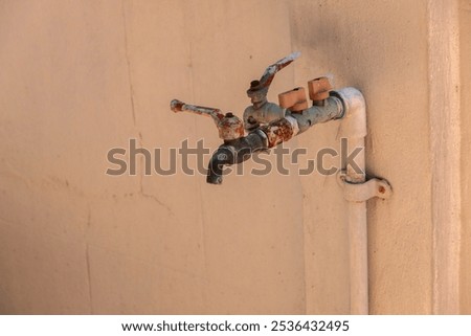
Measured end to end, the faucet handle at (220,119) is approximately nine centimetres.
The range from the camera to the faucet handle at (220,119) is one hundred thirty-four centimetres.
